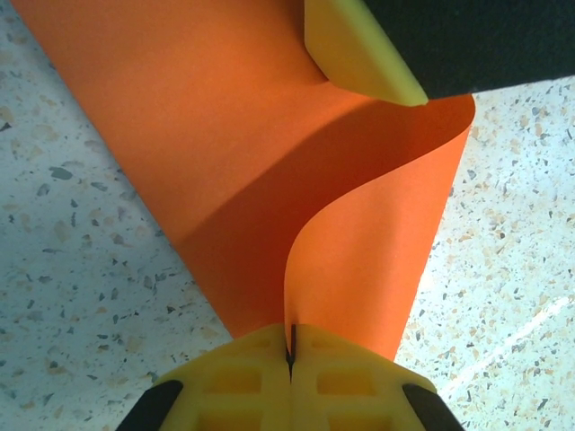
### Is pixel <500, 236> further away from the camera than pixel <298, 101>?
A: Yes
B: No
A: Yes

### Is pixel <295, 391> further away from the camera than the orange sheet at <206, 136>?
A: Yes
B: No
B: No

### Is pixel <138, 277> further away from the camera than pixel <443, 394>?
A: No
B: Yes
A: No

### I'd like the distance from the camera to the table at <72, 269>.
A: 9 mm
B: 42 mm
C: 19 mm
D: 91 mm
D: 91 mm

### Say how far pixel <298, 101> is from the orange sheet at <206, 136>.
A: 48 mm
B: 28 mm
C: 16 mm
B: 28 mm

